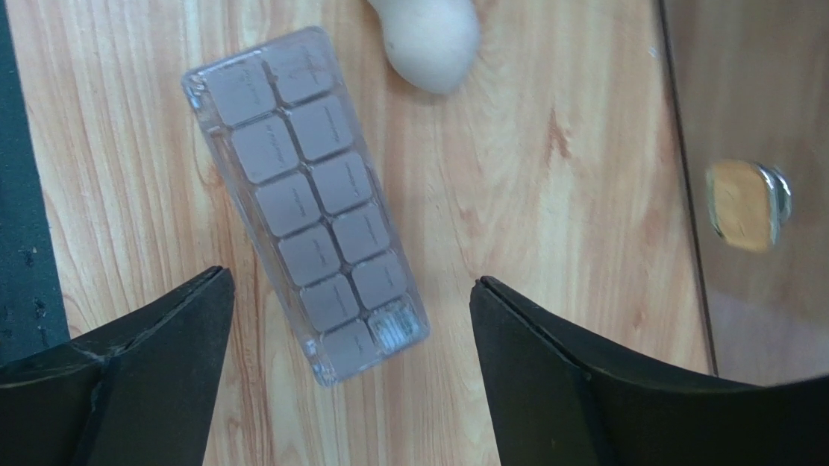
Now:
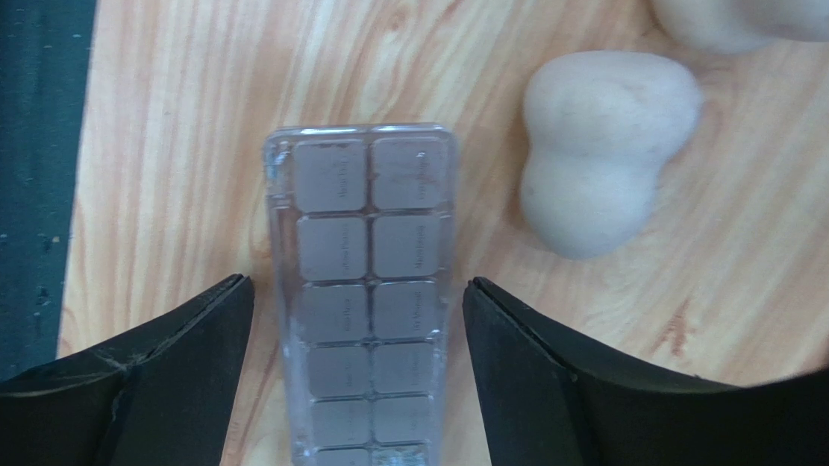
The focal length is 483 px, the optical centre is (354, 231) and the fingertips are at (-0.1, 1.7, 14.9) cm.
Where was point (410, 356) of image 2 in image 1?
[362, 220]
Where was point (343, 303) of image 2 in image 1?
[292, 193]
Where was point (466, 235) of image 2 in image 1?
[366, 112]
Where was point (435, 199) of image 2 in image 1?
[328, 81]
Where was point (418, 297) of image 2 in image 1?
[348, 168]
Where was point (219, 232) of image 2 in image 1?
[172, 180]
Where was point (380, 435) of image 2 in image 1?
[366, 301]
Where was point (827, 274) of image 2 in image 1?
[637, 53]
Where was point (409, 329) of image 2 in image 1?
[351, 197]
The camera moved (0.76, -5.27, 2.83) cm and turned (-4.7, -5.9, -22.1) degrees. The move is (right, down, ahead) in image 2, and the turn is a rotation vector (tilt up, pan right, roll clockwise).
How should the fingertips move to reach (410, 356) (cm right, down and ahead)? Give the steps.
Match in image 1: (362, 220)
Lens distortion: small
With the camera's turn undone = (362, 220) rotated by (4.7, 5.9, 22.1) degrees = (422, 194)
Shift in y = 194 - 356 = -162 px
Pixels from centre = 194 - 231 = -37 px
Depth = (focal length × move down - pixels from centre × move ahead) / shift = (483 × (-5.27) - (-37) × 2.83) / (-162) = (-2545.41 - (-104.71)) / (-162) = -2440.7 / (-162) = 15.1 cm
Right of the camera = (x - centre x) × depth / focal length = (410 - 354) × 15.1 / 483 = 1.8 cm
Down from the camera = (y - centre y) × depth / focal length = (356 - 231) × 15.1 / 483 = 3.9 cm
Offset = (right, down, depth) - fingertips = (1.8, 3.9, 15.1) - (-0.1, 1.7, 14.9) = (1.9, 2.2, 0.2) cm
Is that point where the fingertips would close? maybe
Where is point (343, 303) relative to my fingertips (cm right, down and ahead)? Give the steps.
Match in image 1: (292, 193)
Lens distortion: small
With the camera's turn undone = (292, 193) rotated by (4.7, 5.9, 22.1) degrees = (367, 143)
Shift in y = 143 - 303 = -160 px
Pixels from centre = 143 - 231 = -88 px
Depth = (focal length × move down - pixels from centre × move ahead) / shift = (483 × (-5.27) - (-88) × 2.83) / (-160) = (-2545.41 - (-249.04)) / (-160) = -2296.37 / (-160) = 14.4 cm
Right of the camera = (x - centre x) × depth / focal length = (343 - 354) × 14.4 / 483 = -0.3 cm
Down from the camera = (y - centre y) × depth / focal length = (303 - 231) × 14.4 / 483 = 2.1 cm
Offset = (right, down, depth) - fingertips = (-0.3, 2.1, 14.4) - (-0.1, 1.7, 14.9) = (-0.2, 0.4, -0.5) cm
Is that point where the fingertips would close? yes
